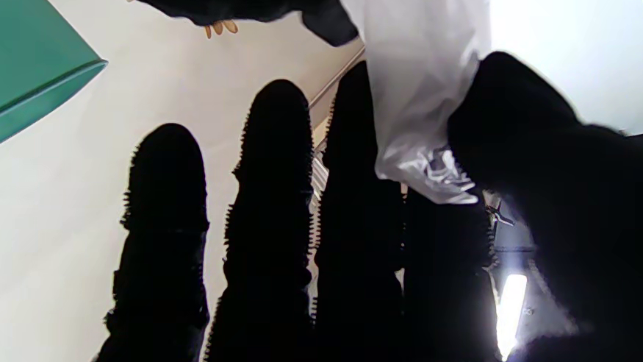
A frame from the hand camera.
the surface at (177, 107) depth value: 67.6 cm
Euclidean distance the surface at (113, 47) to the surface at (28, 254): 31.3 cm
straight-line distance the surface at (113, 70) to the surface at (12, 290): 32.4 cm
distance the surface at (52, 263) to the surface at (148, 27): 37.9 cm
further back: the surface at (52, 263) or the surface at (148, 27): the surface at (148, 27)
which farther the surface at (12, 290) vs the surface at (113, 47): the surface at (113, 47)
